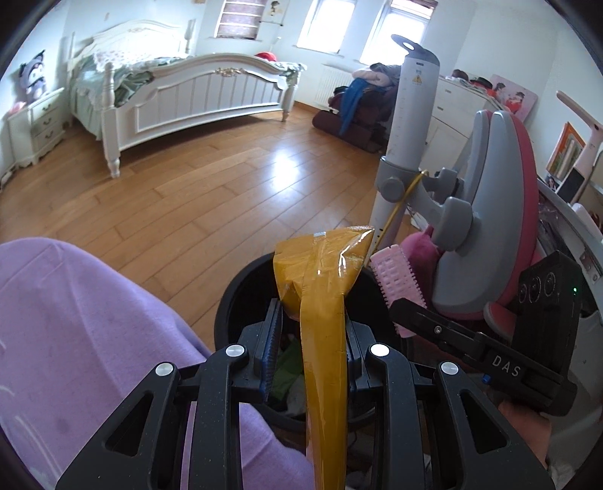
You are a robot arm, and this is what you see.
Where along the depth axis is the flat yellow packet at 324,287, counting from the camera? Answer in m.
0.094 metres.
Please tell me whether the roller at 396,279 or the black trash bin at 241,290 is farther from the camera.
The black trash bin.
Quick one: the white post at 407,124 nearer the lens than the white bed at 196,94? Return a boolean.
True
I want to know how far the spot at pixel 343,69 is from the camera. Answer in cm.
233.9 centimetres.
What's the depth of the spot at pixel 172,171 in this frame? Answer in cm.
115.5 centimetres.
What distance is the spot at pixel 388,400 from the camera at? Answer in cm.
5.4 centimetres.
